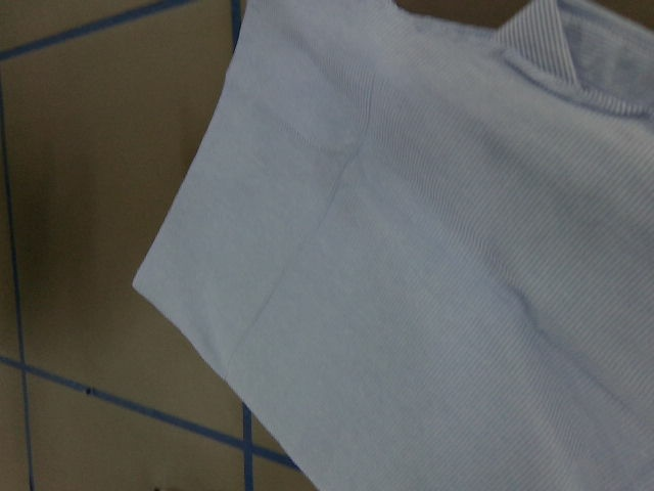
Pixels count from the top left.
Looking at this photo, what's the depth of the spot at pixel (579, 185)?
26.2cm.

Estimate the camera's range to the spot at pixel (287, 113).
36.1cm.

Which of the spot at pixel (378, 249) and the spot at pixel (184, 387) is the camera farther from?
The spot at pixel (184, 387).

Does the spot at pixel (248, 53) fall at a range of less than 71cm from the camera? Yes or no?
Yes.

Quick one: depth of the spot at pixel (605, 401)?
27.0cm.

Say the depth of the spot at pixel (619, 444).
26.8cm.

